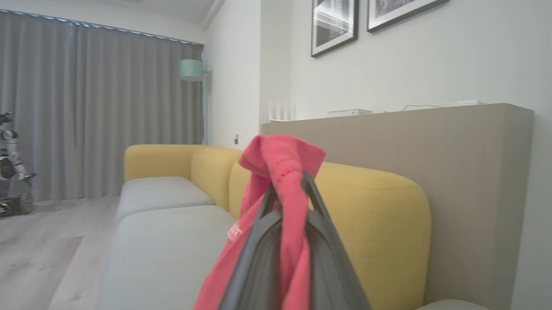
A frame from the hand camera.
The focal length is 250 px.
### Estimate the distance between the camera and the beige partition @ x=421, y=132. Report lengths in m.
~0.80 meters

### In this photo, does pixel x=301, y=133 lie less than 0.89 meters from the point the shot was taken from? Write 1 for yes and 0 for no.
0

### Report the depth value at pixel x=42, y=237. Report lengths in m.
~1.83 meters

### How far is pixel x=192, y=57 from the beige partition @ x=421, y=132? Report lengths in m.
~3.51 meters

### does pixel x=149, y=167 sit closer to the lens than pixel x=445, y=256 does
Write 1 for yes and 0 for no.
0

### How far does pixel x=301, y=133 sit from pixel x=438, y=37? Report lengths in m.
~0.78 meters

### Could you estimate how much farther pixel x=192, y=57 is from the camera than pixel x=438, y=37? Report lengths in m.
~2.60 meters

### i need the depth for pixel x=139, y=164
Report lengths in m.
~2.56 meters

